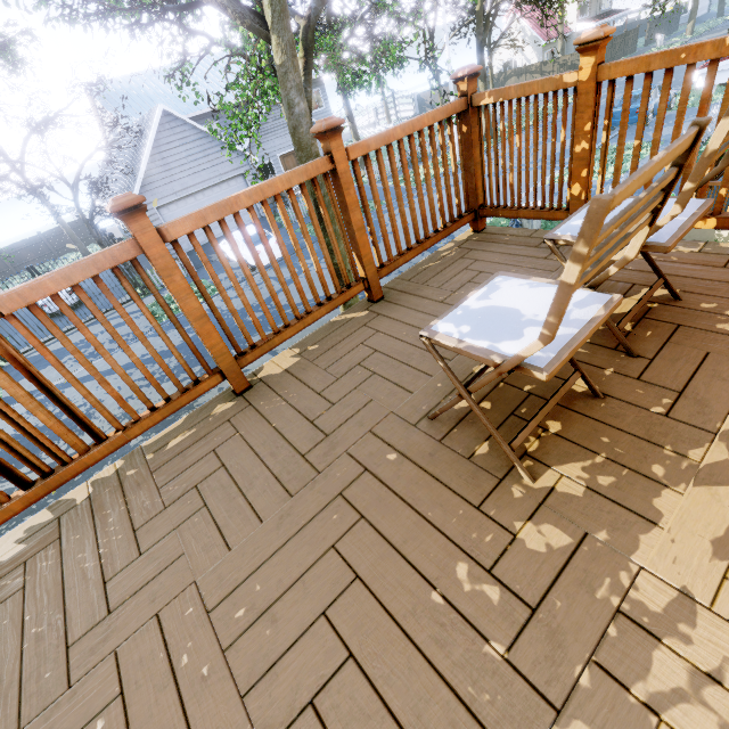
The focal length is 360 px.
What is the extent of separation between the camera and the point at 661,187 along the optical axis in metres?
0.86

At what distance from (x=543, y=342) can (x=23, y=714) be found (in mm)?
1876

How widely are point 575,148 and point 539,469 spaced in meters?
1.99

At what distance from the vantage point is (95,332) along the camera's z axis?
15422 millimetres

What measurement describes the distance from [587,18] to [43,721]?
5996cm

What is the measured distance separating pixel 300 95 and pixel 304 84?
44 cm

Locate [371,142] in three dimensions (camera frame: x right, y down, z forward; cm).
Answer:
(4, -130, 213)

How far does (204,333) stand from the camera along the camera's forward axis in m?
1.88

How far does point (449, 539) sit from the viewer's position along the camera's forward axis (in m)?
1.18

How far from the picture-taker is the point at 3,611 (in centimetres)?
142

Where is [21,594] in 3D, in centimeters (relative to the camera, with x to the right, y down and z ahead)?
(-137, 92, 146)

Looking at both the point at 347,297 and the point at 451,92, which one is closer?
the point at 347,297

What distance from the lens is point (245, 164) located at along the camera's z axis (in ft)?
65.3

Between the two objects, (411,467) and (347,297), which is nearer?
(411,467)

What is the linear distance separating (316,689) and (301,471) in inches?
29.0

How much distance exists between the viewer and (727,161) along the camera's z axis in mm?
1371

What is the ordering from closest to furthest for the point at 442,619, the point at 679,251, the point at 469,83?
the point at 442,619
the point at 679,251
the point at 469,83

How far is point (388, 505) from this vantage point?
4.38 ft

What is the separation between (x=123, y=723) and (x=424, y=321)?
203cm

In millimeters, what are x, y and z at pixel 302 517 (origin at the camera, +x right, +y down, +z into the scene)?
(-237, 584, 1389)

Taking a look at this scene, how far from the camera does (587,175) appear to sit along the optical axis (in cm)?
222

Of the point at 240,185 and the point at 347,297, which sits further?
the point at 240,185

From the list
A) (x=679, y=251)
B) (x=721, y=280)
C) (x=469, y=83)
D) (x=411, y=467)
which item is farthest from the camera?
(x=469, y=83)
